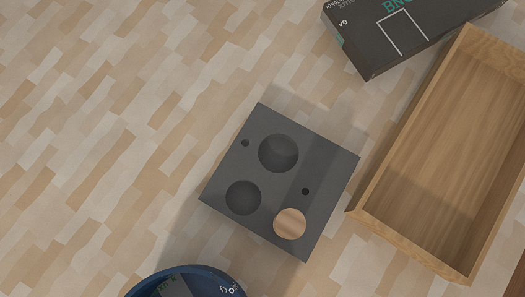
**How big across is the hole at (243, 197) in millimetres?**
35

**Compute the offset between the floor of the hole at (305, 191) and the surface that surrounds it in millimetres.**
6

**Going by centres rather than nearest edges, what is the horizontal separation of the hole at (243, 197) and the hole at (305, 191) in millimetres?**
60

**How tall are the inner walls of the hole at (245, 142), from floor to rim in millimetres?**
4

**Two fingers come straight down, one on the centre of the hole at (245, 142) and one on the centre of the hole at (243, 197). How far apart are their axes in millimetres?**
55

